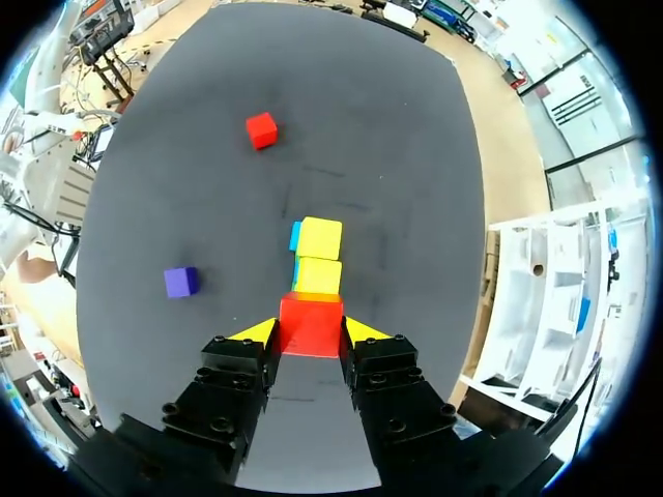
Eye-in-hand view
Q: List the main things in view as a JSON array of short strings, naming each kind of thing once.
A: ["black gripper", "dark grey table", "red blocks", "yellow blocks", "blue block", "purple block", "white shelves"]
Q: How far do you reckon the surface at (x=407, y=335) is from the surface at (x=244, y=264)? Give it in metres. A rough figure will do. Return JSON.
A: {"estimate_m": 0.23}
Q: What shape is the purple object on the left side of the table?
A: A cube
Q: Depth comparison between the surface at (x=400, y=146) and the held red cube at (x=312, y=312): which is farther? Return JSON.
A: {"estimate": "surface at (x=400, y=146)"}
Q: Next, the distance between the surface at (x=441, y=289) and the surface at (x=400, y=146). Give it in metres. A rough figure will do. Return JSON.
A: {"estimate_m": 0.22}
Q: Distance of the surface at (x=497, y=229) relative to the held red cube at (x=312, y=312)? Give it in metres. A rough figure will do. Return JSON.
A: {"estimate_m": 1.65}
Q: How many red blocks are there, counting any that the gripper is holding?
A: Two
